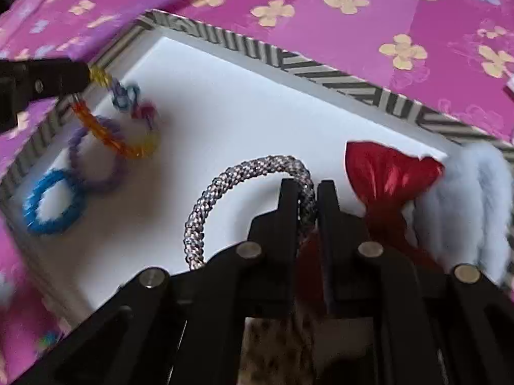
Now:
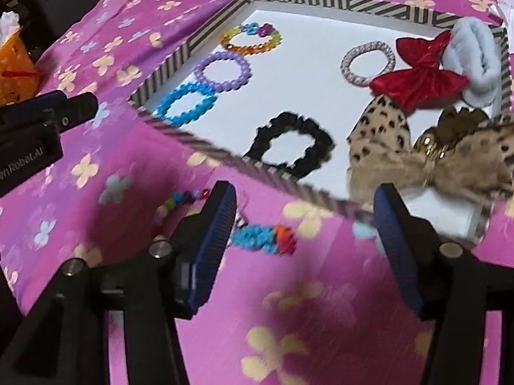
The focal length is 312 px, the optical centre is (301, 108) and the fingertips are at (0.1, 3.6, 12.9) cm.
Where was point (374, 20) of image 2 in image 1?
[321, 92]
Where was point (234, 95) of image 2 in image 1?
[104, 205]
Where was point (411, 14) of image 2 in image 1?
[382, 100]
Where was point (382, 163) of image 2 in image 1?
out of view
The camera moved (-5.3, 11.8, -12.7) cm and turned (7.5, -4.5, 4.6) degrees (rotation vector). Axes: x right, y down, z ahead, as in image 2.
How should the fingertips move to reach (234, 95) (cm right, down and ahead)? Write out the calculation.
In image 1: (104, 205)
Lens distortion: too large to triangulate
Depth ≈ 31.4 cm
Right of the camera ≈ -6.9 cm
Down from the camera ≈ -1.3 cm
From the fingertips = (right, down, depth) - fingertips = (-6.9, -1.3, 31.4) - (0.1, 3.6, 12.9) = (-7.0, -4.9, 18.5) cm
If I closed now, would that point be between the fingertips? no
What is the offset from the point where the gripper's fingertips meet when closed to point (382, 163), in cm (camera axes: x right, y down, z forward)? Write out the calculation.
In image 1: out of view, so can't triangulate
Depth ≈ 19.6 cm
Right of the camera ≈ 5.2 cm
Down from the camera ≈ 3.6 cm
From the fingertips = (right, down, depth) - fingertips = (5.2, 3.6, 19.6) - (0.1, 3.6, 12.9) = (5.1, 0.0, 6.7) cm
If I closed now, would that point be between the fingertips? no
